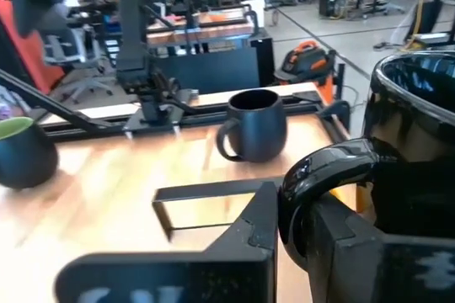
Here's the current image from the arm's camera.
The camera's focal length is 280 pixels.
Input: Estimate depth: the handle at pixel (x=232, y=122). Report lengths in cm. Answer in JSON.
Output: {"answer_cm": 43.5}
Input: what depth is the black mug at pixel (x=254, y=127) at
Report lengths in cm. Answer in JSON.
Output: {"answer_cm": 43.2}
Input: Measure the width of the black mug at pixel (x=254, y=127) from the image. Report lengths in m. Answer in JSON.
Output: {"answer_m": 0.107}
